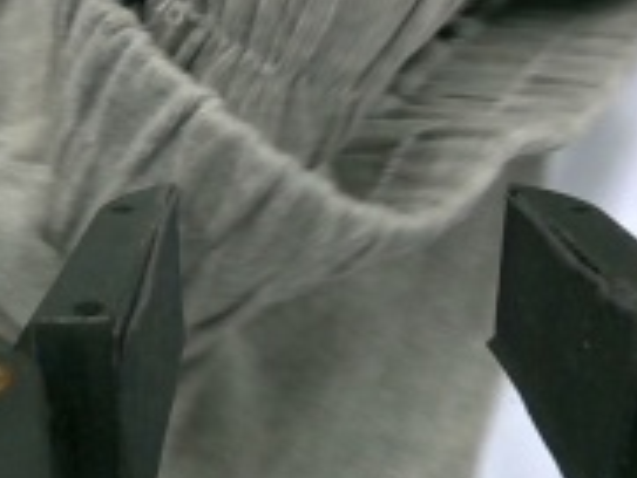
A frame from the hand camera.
> What is the distance between the camera and the spot at pixel <265, 265>? Round it.
11 centimetres
> What is the distance between the camera and the spot at pixel <314, 135>? Round it.
14 centimetres
> What is the distance between the camera and the spot at pixel <515, 311>? Round it.
9 centimetres
> What is the distance between the camera and the spot at pixel <107, 93>? Round it.
11 centimetres
> What is the distance between the camera and the spot at pixel <452, 202>? Round it.
12 centimetres
